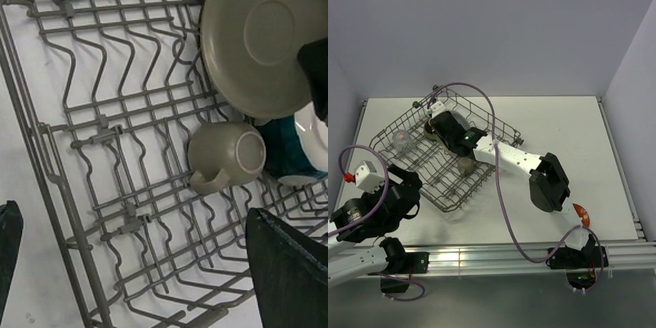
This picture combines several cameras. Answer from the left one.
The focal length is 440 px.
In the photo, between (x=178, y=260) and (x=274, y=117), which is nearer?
(x=274, y=117)

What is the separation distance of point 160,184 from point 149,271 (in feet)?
0.268

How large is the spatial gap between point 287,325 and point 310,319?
0.017 m

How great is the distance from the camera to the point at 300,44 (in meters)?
0.373

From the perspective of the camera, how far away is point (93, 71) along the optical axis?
15.66 inches

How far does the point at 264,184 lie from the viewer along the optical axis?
0.501 metres

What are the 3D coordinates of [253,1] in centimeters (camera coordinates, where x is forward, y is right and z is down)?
(38.6, 7.8, -14.4)

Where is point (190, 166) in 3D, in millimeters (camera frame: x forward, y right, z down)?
(433, 26, 2)

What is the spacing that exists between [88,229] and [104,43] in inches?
6.83

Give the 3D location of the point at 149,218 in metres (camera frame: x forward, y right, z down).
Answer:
(0.403, -0.014, 0.050)

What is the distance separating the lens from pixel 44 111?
1.208 feet

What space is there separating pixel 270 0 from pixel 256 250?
30.0 centimetres

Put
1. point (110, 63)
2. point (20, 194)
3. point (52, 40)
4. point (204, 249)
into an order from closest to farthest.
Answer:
1. point (20, 194)
2. point (52, 40)
3. point (110, 63)
4. point (204, 249)

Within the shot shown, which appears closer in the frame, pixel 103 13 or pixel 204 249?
pixel 103 13

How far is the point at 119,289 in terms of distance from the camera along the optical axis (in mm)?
378

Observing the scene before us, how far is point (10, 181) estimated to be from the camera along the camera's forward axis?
345 millimetres

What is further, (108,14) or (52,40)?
(108,14)

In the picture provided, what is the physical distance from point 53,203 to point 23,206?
0.082 feet

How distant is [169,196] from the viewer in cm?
42.6

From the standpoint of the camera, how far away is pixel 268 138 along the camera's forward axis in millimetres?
474

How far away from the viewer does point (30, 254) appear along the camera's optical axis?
1.140 feet

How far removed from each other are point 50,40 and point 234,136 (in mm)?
186

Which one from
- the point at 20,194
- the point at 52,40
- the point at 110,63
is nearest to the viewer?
the point at 20,194
